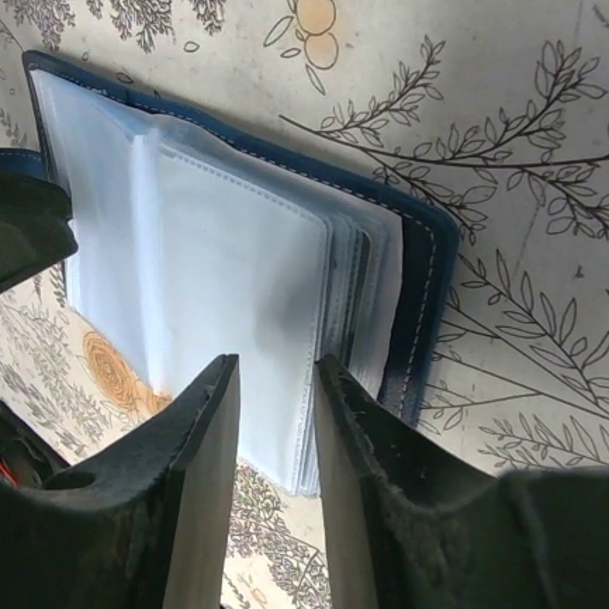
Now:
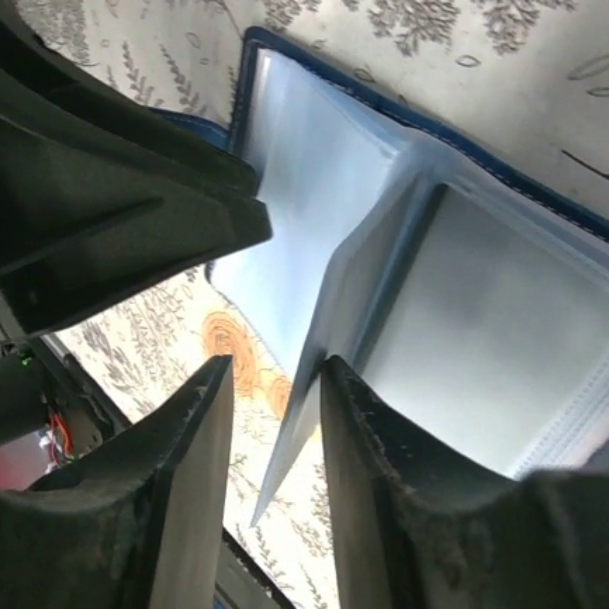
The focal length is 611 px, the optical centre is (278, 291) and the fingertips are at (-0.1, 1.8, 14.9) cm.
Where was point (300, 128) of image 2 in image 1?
[82, 139]
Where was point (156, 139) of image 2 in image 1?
out of view
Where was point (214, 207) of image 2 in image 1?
[6, 230]
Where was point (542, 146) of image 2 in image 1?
[265, 115]
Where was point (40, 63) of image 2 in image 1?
out of view
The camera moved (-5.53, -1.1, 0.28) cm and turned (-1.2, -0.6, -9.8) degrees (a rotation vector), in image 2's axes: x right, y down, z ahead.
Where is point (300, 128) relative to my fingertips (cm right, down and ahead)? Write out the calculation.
Match in image 1: (82, 139)
Lens distortion: small
With the camera's turn undone = (82, 139) rotated by (1.2, 0.6, 9.8) degrees = (118, 95)
Shift in x = 118 - 300 = -182 px
Pixels from centre = 118 - 278 = -160 px
Depth = (focal length · move right - pixels from centre · move ahead) / shift = (611 · (-5.53) - (-160) · 0.28) / (-182) = (-3378.83 - (-44.8)) / (-182) = -3334.03 / (-182) = 18.3 cm
Right of the camera = (x - centre x) · depth / focal length = (300 - 278) · 18.3 / 611 = 0.7 cm
Down from the camera = (y - centre y) · depth / focal length = (128 - 291) · 18.3 / 611 = -4.9 cm
From the fingertips = (right, down, depth) - fingertips = (0.7, -4.9, 18.3) - (-0.1, 1.8, 14.9) = (0.8, -6.7, 3.4) cm
Between the fingers? no
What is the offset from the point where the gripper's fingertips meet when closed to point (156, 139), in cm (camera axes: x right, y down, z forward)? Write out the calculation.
Match in image 1: out of view, so can't triangulate
Estimated depth ≈ 19.2 cm
Right of the camera = (x - centre x) · depth / focal length = (156 - 278) · 19.2 / 611 = -3.8 cm
Down from the camera = (y - centre y) · depth / focal length = (139 - 291) · 19.2 / 611 = -4.8 cm
From the fingertips = (right, down, depth) - fingertips = (-3.8, -4.8, 19.2) - (-0.1, 1.8, 14.9) = (-3.7, -6.6, 4.3) cm
Between the fingers? no
